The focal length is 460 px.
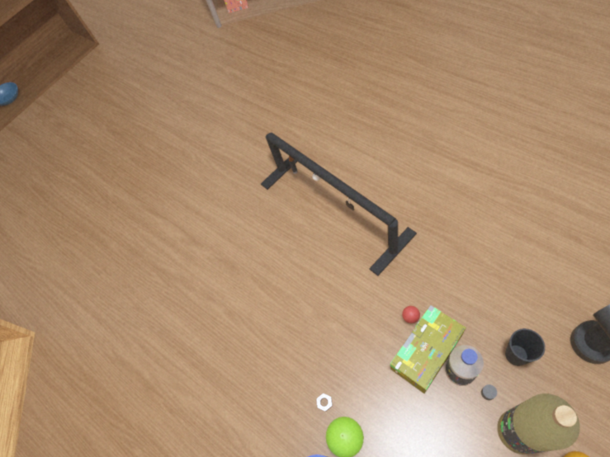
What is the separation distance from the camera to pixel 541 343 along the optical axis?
959 millimetres

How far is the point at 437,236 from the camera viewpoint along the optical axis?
1.214 metres

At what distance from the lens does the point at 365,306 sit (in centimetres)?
116.0

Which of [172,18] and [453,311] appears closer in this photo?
[453,311]

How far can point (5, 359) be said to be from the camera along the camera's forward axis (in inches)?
49.37

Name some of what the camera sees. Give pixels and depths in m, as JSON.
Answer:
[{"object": "box", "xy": [427, 349], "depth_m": 1.022}, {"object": "ball", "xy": [411, 314], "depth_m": 1.088}, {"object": "cup", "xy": [524, 347], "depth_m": 1.037}, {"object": "bottle", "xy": [464, 365], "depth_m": 0.931}]

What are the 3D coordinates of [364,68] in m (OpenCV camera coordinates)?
(0.202, -0.546, 1.545)

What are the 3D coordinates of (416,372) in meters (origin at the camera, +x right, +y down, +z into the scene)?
(0.245, 0.316, 1.004)

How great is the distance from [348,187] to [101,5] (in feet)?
5.241

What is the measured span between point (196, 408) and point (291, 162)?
2.243ft

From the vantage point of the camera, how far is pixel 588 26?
1.458 m

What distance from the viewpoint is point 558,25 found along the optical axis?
1.483m

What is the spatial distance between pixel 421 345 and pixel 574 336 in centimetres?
33.7

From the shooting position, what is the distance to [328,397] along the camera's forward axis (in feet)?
3.471

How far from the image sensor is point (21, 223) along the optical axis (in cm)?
149.0

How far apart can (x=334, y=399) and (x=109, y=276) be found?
742mm

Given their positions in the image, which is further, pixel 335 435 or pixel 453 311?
pixel 453 311
